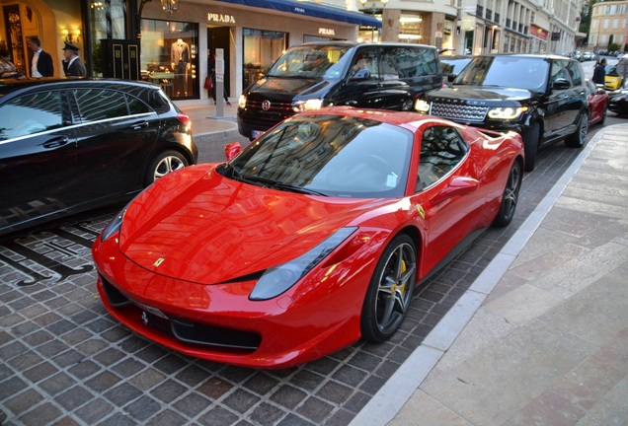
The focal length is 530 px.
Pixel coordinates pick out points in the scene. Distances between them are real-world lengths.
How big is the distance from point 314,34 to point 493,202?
18.8 m

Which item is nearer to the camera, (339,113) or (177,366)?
(177,366)

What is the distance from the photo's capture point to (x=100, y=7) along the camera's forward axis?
14.3 metres

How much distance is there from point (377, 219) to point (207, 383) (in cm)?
139

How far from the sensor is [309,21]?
859 inches

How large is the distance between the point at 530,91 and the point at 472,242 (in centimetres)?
514

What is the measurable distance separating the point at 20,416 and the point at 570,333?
11.2 feet

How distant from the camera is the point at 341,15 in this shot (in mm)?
20547

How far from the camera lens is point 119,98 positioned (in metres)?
5.89

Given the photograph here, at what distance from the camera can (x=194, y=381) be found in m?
3.02

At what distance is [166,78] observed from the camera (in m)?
16.9

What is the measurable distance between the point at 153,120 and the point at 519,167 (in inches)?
166

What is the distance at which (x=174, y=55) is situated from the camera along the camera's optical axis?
17109mm

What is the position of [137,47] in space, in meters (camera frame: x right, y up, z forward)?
(-4.23, 3.97, 12.80)

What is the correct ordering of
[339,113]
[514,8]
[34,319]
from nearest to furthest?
[34,319]
[339,113]
[514,8]

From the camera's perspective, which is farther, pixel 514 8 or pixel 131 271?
pixel 514 8

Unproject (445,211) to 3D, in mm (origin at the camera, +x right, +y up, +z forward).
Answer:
(1010, 11, 4082)

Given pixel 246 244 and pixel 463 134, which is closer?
pixel 246 244

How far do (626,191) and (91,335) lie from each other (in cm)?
749

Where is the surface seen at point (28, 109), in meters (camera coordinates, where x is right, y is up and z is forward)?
(-2.67, 0.96, 4.98)

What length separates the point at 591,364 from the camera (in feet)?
10.9

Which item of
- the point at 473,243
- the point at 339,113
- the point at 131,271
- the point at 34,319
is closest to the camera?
the point at 131,271

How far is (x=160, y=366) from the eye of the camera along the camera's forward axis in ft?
10.3
